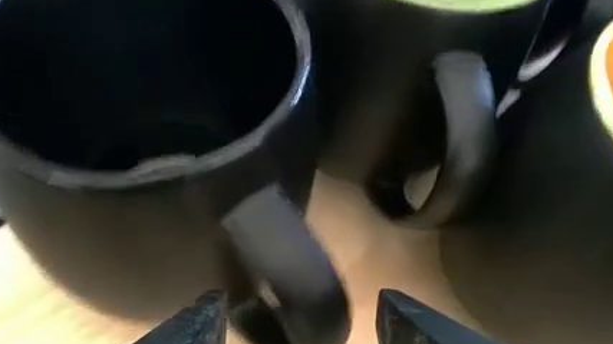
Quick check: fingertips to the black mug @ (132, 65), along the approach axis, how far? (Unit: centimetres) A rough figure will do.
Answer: 7
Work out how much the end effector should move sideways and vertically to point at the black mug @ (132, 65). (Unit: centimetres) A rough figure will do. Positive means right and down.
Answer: (-5, -5)
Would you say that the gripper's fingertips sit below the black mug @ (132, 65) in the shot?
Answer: yes
